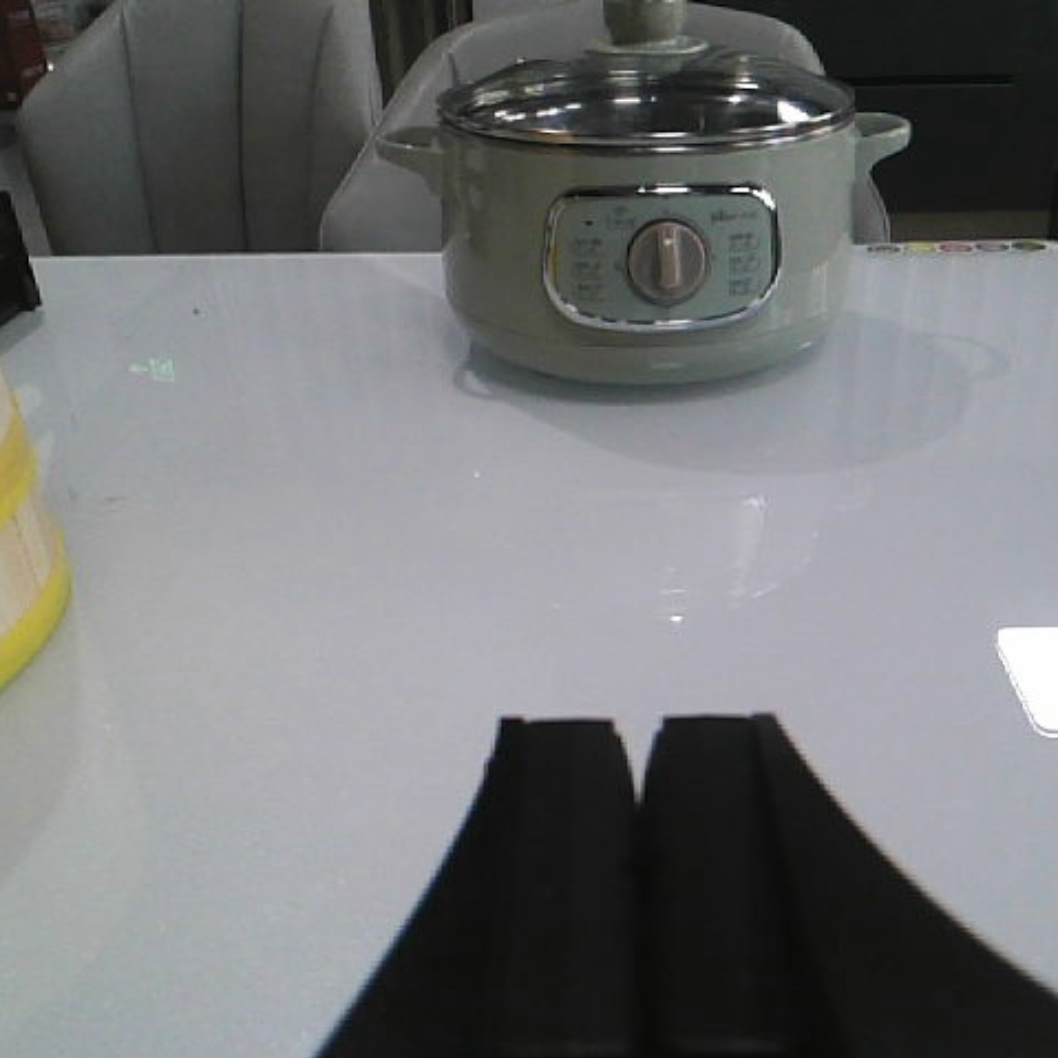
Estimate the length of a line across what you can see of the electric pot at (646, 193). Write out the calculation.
True size ≈ 25.5 cm
Edge pixels: (438, 101), (838, 307)
Size in pixels = sqrt((838 - 438)^2 + (307 - 101)^2) = 450 px
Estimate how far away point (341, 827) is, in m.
0.334
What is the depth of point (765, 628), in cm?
41.8
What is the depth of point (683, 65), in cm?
60.3
